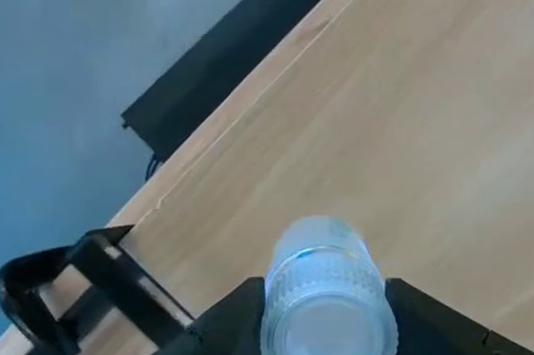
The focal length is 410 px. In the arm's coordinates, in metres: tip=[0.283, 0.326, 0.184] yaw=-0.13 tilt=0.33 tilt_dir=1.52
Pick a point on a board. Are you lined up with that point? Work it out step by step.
Board: pixel (493, 161)
Spot straight below the gripper: (331, 298)
Error right in the picture ~ 0.064 m
Error up in the picture ~ 0.044 m
Picture right, in the arm's axes = (cos(yaw), sin(yaw)) = (cos(-0.13), sin(-0.13)) = (0.992, -0.130)
Picture up, in the arm's axes = (-sin(yaw), cos(yaw)) = (0.130, 0.992)
Move = error right * picture right + error up * picture up = 0.064 * (0.992, -0.130) + 0.044 * (0.130, 0.992) = (0.069, 0.035) m
Goal = tip + move = (0.283, 0.326) + (0.069, 0.035) = (0.352, 0.361) m
Length of the move = sqrt(0.069**2 + 0.035**2) = 0.077 m
Lined up (within 0.02 m)? 0.077 >= 0.02, so no
